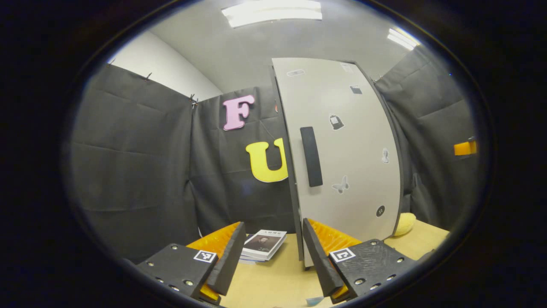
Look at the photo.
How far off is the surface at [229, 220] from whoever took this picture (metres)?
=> 0.94 metres
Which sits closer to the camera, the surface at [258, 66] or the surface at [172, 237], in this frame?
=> the surface at [172, 237]
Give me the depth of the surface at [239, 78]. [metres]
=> 2.26 metres
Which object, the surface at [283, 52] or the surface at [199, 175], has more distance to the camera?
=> the surface at [283, 52]
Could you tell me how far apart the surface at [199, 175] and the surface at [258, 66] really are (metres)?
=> 2.28 metres
